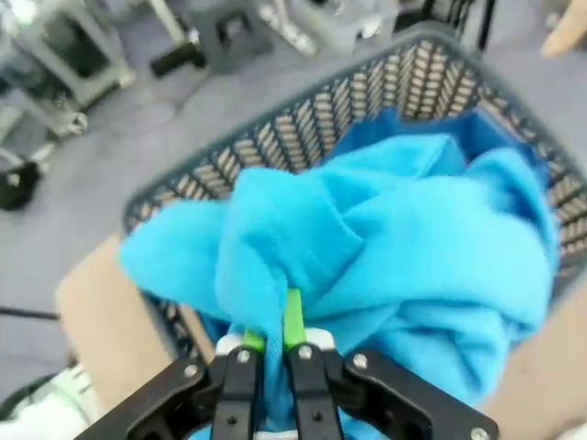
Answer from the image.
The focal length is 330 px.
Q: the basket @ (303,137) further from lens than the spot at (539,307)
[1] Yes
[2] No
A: 1
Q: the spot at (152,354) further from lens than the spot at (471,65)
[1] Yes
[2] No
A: 1
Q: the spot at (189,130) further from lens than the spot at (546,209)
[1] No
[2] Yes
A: 2
